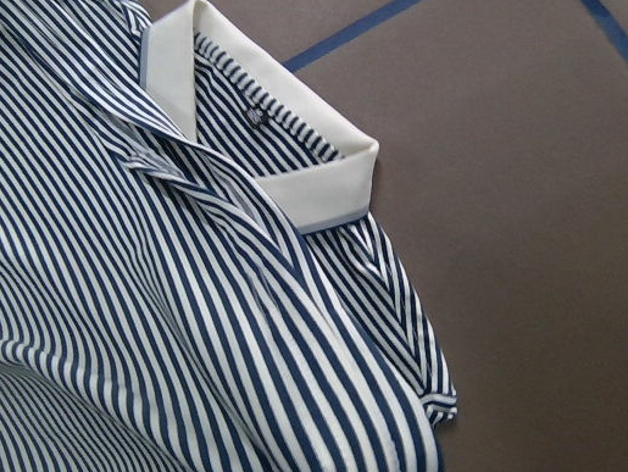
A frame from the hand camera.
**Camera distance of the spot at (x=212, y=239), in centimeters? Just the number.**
30.0

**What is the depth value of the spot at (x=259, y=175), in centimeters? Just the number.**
34.8

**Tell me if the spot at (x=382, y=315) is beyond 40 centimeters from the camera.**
no

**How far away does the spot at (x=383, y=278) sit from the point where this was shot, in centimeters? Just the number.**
33.2

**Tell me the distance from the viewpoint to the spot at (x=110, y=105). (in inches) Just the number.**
13.8

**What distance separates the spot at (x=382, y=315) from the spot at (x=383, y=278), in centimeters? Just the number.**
2.2

